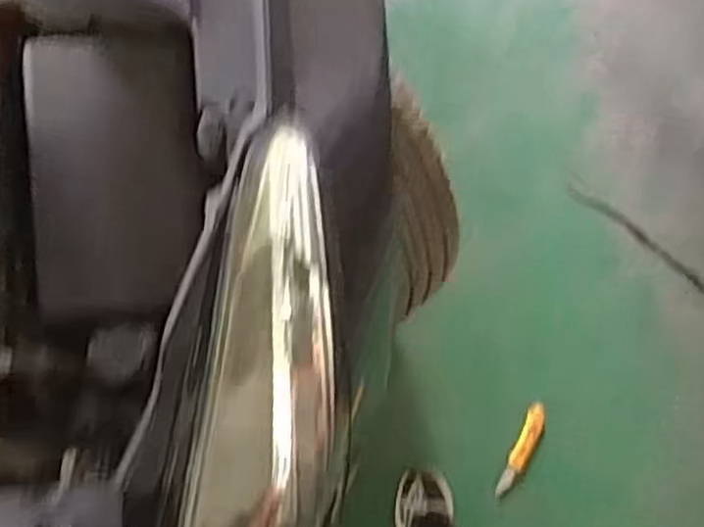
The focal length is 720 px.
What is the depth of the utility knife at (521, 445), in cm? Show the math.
Edges: (540, 402), (500, 498)
Real span across the view ≈ 20.4 cm
Apparent span = √((540 - 500)² + (498 - 402)²) = 104 px
Depth = focal length × real span / apparent span = 720 × 20.4 / 104 = 141.2 cm
